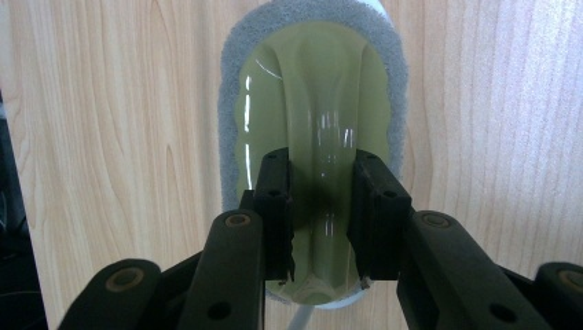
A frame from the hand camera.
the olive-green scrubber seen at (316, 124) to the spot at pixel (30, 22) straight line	27.7 centimeters
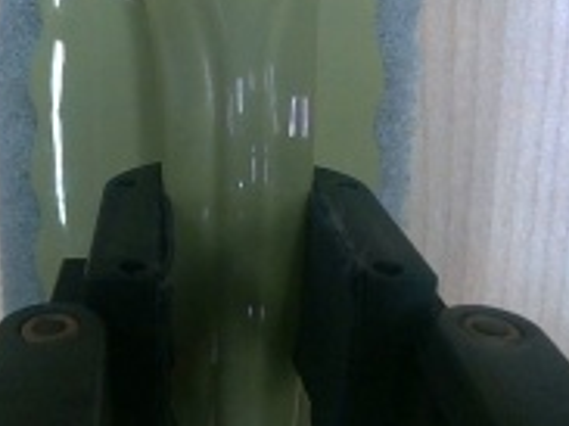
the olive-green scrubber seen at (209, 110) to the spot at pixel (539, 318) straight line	13.6 centimeters
